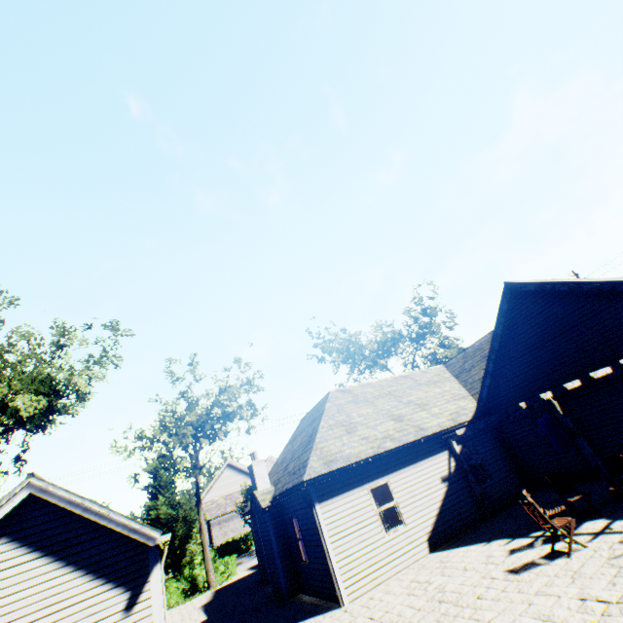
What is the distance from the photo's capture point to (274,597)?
13055 millimetres

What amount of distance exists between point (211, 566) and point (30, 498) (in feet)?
63.7

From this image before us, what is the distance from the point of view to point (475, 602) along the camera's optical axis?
6.55m

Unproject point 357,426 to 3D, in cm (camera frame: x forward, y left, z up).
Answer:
(1420, -211, -526)

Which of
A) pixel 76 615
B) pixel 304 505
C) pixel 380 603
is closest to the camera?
pixel 76 615

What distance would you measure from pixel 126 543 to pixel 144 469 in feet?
126

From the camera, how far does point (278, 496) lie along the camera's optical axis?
40.2ft

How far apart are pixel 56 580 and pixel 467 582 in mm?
9923

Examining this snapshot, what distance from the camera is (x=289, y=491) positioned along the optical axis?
36.7 feet

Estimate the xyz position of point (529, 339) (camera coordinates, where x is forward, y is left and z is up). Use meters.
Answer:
(13.49, -9.42, -1.20)

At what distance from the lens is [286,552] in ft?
41.9

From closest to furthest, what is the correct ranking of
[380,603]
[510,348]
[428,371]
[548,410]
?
[380,603] < [548,410] < [510,348] < [428,371]

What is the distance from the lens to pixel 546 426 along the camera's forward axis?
17672 millimetres

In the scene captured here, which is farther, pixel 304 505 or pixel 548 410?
pixel 548 410

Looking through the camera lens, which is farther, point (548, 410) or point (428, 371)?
point (428, 371)

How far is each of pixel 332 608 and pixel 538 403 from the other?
30.0ft

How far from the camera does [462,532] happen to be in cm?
1157

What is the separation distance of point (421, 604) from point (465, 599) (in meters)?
1.12

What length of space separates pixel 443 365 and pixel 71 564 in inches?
886

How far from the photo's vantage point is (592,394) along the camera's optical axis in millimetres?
11695

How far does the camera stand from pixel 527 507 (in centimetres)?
767

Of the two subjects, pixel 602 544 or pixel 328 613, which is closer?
pixel 602 544

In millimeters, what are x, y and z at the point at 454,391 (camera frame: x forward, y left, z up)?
(18125, -8298, -4673)
